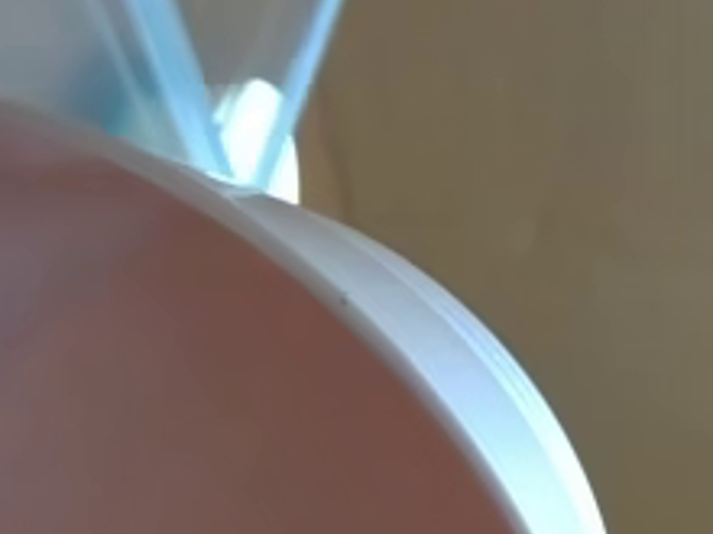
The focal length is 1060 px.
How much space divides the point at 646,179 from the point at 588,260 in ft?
0.321

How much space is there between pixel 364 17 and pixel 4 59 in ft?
1.049

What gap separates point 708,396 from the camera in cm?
84.8

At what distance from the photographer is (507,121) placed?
67.5 centimetres

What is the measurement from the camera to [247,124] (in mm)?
291

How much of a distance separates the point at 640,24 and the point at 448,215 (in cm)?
22.4

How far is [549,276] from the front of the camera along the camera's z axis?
0.788m

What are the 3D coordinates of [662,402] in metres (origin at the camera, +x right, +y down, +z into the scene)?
(0.262, 0.116, 0.875)

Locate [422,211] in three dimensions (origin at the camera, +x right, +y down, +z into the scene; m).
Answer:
(0.050, -0.039, 0.768)

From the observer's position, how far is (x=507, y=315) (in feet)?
2.755

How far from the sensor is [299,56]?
312mm

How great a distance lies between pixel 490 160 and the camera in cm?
70.6

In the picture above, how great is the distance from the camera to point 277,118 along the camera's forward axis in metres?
0.299

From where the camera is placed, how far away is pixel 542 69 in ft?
2.078

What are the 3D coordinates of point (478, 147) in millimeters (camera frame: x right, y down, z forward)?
(81, -79, 702)
